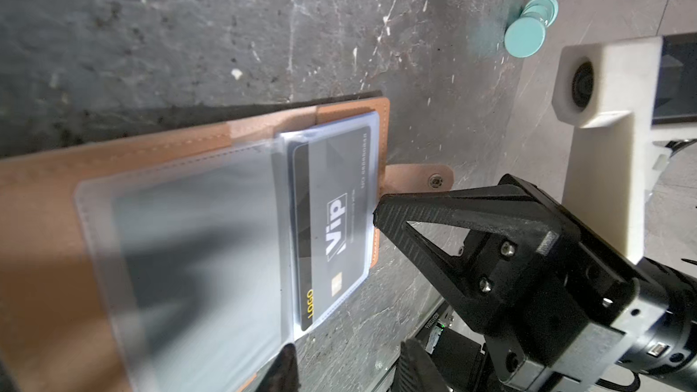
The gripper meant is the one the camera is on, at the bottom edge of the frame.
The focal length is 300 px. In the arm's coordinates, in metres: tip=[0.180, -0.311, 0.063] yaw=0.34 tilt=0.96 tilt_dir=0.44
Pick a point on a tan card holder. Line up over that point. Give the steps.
Tan card holder: pixel (18, 241)
Going straight down, the gripper lands at: (255, 307)
Offset right in the picture ≈ -0.051 m
Offset up in the picture ≈ 0.052 m
Picture right, in the arm's axes = (cos(yaw), sin(yaw)) = (cos(0.34), sin(0.34)) = (0.943, 0.333)
Picture up, in the arm's axes = (-sin(yaw), cos(yaw)) = (-0.333, 0.943)
Move = offset right * picture right + offset up * picture up = -0.051 * (0.943, 0.333) + 0.052 * (-0.333, 0.943) = (-0.065, 0.032) m
New position = tip + move = (0.180, -0.311) + (-0.065, 0.032) = (0.115, -0.279) m
Length of the move = sqrt((-0.065)^2 + 0.032^2) = 0.072 m
Lined up already (within 0.02 m)? 0.072 >= 0.02, so no
